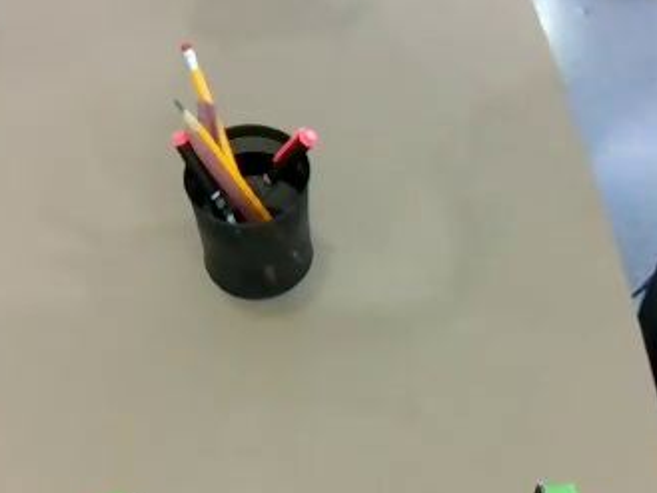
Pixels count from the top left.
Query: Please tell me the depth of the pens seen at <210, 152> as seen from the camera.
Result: Depth: 456 mm.
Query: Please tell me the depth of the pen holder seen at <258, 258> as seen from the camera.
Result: Depth: 483 mm.
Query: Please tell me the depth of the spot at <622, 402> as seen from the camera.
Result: Depth: 482 mm.
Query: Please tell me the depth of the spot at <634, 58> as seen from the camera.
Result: Depth: 2066 mm.
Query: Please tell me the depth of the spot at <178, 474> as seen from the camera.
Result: Depth: 455 mm.
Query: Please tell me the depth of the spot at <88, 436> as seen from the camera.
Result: Depth: 467 mm.
